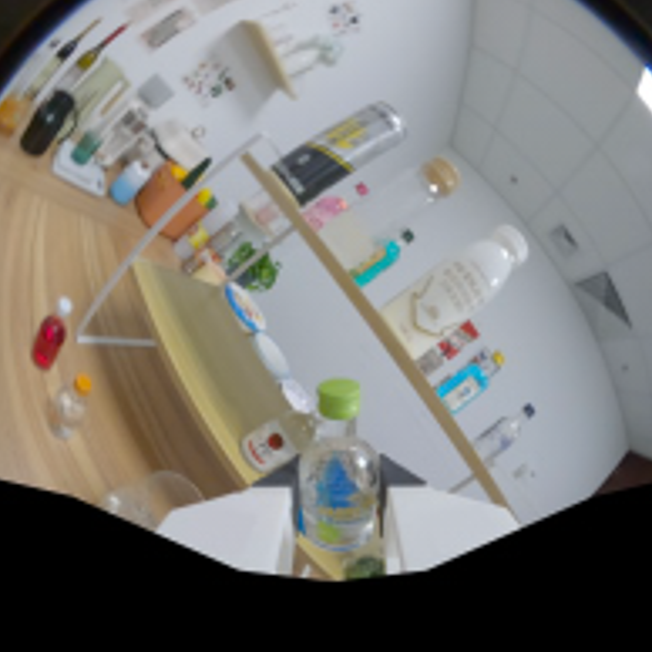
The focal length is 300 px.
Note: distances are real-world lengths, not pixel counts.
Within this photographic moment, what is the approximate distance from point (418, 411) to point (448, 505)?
2.025 metres

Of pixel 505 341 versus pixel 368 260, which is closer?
pixel 368 260

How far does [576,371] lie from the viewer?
1681 millimetres

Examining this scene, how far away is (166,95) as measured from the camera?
1.718ft

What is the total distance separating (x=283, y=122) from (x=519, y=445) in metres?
2.553

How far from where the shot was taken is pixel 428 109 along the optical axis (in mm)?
1423

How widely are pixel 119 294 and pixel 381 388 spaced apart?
1.802 meters

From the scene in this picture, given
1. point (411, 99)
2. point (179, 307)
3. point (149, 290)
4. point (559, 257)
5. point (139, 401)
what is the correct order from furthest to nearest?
point (559, 257) > point (411, 99) > point (139, 401) > point (179, 307) > point (149, 290)

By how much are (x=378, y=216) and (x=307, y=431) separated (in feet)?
0.625

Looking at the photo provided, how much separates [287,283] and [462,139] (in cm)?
185.1

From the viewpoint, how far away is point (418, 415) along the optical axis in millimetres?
1923

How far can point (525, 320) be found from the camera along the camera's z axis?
5.960 feet

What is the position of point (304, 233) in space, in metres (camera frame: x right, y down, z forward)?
(-0.017, -0.072, 0.221)

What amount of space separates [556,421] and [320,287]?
2.179m

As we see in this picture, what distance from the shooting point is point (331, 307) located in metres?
2.100

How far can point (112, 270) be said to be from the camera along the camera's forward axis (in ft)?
1.451

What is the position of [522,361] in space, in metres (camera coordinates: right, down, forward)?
(1.441, 0.271, 1.801)

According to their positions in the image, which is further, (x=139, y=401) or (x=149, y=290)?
(x=139, y=401)

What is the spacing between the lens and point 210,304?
39.0 cm

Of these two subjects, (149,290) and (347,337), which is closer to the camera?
(149,290)

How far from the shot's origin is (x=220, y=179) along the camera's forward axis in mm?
1166

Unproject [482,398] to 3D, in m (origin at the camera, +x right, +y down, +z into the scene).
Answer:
(1.110, 0.525, 1.845)

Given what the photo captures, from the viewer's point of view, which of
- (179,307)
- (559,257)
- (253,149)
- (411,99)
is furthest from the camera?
(559,257)
